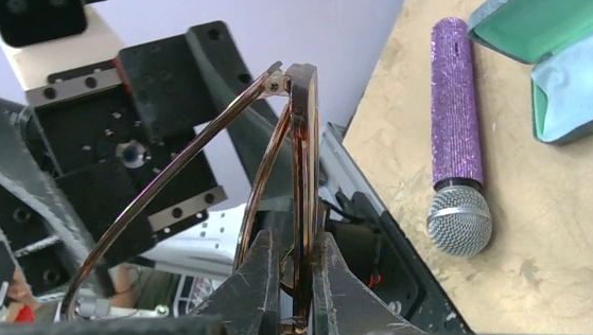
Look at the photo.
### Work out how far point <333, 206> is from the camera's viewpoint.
I'd say 60.0 cm.

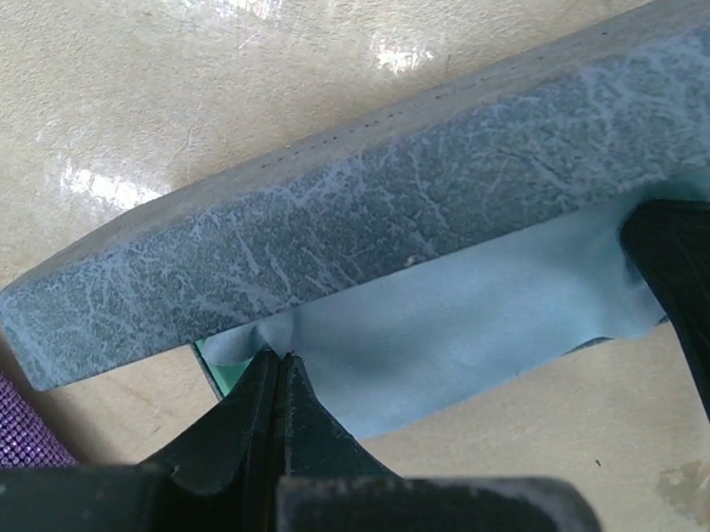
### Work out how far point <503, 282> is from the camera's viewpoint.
I'd say 15.1 cm.

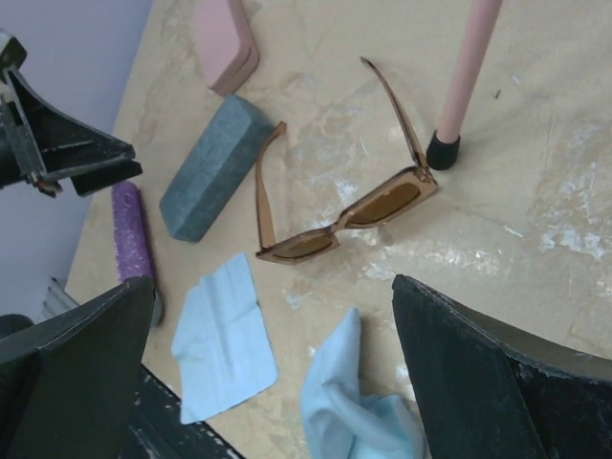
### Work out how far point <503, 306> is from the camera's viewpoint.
I'd say 24.6 cm.

